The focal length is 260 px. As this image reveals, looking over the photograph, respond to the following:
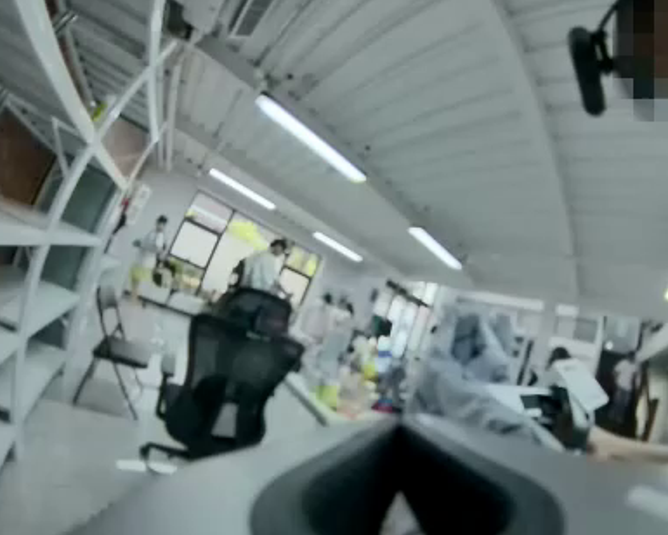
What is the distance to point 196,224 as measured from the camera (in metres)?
5.006

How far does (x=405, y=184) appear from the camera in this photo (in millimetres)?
2869

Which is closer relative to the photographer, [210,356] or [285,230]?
[210,356]

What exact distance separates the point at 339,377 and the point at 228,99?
308.4 centimetres

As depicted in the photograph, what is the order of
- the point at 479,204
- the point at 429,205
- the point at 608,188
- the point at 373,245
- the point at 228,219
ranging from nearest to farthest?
1. the point at 608,188
2. the point at 479,204
3. the point at 429,205
4. the point at 373,245
5. the point at 228,219

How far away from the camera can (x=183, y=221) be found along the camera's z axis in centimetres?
487.8

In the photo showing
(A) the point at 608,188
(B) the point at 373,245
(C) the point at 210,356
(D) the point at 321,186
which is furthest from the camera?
(B) the point at 373,245

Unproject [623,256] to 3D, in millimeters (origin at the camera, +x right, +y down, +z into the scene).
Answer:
(3136, -204, 1798)

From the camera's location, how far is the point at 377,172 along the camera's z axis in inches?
113.38

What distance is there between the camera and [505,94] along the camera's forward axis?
1.340 m

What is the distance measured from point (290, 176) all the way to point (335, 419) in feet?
11.631

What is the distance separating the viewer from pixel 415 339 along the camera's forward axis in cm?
391.2

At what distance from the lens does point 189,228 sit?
496.7cm

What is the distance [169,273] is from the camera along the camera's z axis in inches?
184.85

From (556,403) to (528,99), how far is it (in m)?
1.684

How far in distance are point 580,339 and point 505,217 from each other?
2231 mm

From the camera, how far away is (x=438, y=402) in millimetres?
146

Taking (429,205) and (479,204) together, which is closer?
(479,204)

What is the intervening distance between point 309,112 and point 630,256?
12.289 feet

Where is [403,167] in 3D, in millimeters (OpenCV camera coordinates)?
(693, -1059, 2597)

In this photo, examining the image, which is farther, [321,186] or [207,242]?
[207,242]

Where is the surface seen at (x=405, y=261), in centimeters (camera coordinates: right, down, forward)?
(126.2, -11.9, 455.6)

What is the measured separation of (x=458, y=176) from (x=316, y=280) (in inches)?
117.08
